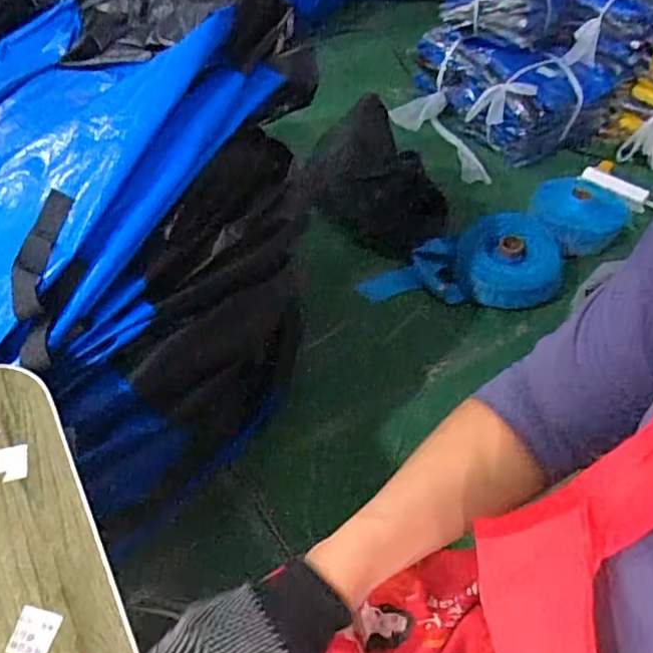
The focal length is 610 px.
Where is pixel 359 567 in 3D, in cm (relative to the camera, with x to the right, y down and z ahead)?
(1.8, 14.5, 36.2)

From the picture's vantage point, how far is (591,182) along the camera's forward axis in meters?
1.513

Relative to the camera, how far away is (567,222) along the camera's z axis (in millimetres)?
1384

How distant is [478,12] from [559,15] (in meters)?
0.215

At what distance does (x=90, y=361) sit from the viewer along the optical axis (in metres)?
0.573

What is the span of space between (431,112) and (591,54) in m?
0.423

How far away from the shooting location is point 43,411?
0.485 meters

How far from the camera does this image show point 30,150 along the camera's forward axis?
2.020 ft

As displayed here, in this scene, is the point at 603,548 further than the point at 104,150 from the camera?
No

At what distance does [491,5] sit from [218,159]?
1359 mm

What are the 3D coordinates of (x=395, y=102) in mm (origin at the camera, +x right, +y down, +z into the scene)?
(194, -659, 1857)

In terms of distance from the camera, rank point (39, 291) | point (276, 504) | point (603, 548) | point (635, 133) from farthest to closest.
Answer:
point (635, 133) → point (276, 504) → point (39, 291) → point (603, 548)

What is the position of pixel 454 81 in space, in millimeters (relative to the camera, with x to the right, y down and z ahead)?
(353, -690, 1796)

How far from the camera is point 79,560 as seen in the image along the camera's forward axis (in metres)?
0.402

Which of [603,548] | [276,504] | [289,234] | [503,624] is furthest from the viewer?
[276,504]

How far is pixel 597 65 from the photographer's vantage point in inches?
65.97

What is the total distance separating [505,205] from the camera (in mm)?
1703

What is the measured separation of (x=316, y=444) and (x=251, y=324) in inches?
10.20

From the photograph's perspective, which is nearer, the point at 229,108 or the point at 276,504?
the point at 229,108

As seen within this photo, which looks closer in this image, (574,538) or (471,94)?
(574,538)

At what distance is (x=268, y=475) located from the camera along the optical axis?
87.1 centimetres

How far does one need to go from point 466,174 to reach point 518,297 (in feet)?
1.688

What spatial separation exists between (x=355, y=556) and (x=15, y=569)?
23.8 centimetres
